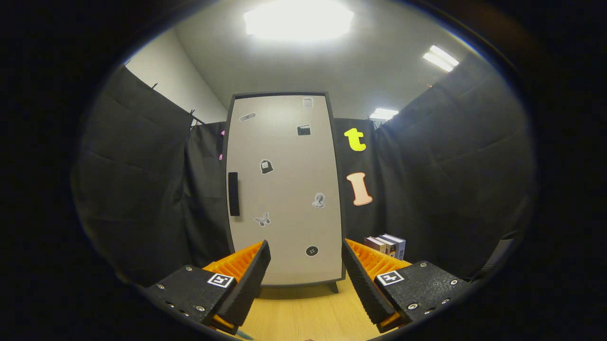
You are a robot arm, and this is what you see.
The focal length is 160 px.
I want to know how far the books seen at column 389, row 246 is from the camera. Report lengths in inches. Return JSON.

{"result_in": 19.6}

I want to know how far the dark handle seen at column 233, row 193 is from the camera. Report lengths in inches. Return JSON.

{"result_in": 16.3}

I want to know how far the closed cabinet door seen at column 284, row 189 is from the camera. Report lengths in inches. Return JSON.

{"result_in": 17.7}

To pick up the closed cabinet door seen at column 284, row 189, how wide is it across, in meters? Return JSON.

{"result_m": 0.334}

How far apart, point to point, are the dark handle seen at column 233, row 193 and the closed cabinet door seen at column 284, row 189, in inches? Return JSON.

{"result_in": 6.0}

